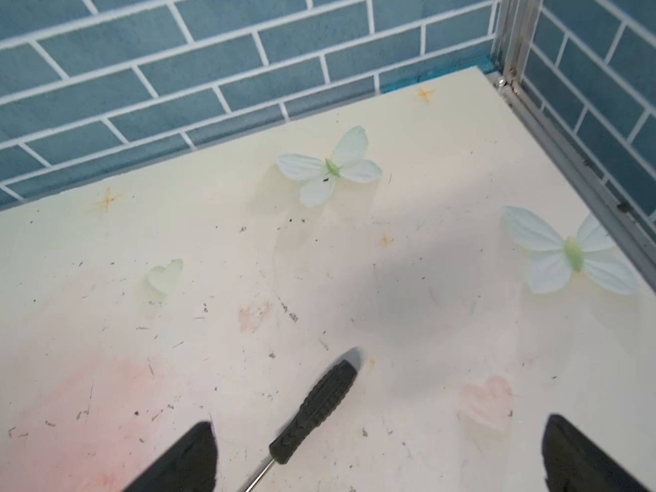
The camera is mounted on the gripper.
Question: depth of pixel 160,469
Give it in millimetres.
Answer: Around 81 mm

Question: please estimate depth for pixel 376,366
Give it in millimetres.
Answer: Around 255 mm

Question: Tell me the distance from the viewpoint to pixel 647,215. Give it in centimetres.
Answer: Around 29.3 cm

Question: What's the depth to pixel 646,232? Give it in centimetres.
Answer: Around 29.9 cm

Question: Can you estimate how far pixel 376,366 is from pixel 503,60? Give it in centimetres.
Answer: Around 39.9 cm

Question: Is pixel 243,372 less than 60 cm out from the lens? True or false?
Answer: True

